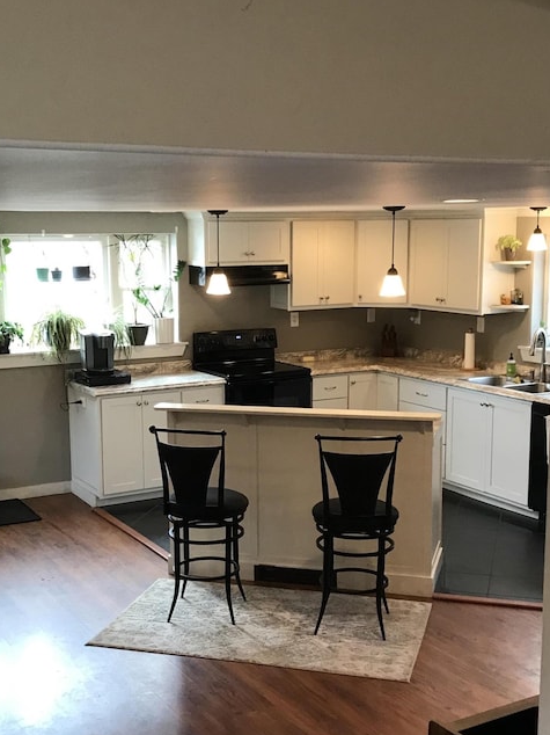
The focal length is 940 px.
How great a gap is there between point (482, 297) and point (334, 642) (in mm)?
3542

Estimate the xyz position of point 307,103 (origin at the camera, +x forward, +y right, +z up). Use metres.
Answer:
(1.67, 0.06, 0.46)

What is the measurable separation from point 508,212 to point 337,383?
6.39ft

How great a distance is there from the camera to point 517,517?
6.77 meters

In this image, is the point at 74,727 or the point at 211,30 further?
the point at 74,727

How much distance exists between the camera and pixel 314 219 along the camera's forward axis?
26.4 feet

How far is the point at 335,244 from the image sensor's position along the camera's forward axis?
8.17 metres

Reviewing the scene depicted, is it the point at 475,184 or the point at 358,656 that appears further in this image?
the point at 358,656

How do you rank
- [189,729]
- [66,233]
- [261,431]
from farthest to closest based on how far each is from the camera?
[66,233]
[261,431]
[189,729]

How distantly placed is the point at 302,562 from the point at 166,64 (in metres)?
4.31

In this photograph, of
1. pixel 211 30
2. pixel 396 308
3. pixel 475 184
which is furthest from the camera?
pixel 396 308

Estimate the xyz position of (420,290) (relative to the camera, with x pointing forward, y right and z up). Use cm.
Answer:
(797, 122, 64)

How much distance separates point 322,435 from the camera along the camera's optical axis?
5382 mm

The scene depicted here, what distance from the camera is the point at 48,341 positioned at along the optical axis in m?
7.23

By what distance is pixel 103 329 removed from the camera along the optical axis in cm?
743

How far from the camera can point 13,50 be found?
1.41m

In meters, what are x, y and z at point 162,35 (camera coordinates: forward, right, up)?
(1.53, -0.18, 0.53)

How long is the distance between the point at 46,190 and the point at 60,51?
147cm

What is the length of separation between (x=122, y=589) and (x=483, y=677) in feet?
7.13

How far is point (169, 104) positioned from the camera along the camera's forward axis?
1541mm

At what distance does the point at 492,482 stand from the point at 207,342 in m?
2.59

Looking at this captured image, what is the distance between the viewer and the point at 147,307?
7797 mm

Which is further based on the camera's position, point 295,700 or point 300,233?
point 300,233
